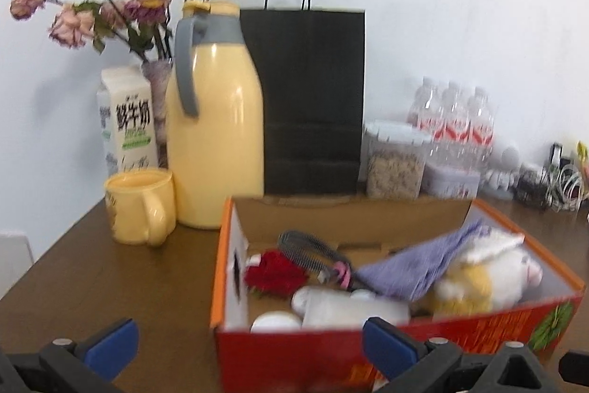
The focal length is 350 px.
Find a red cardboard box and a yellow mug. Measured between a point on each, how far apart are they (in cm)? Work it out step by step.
Red cardboard box: pixel (300, 364), depth: about 21.3 cm
Yellow mug: pixel (141, 211), depth: about 43.0 cm
Difference in the image plane: about 20.4 cm
Depth difference = 43.0 - 21.3 = 21.7 cm
Straight-line distance = sqrt(difference in the image plane^2 + depth difference^2) = sqrt(20.4^2 + 21.7^2) = 29.8 cm
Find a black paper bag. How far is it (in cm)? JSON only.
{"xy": [308, 103], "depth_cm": 55.3}
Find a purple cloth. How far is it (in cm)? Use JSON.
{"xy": [418, 266], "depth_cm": 26.8}
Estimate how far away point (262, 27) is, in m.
0.512
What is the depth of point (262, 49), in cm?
52.8
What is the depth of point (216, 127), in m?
0.435
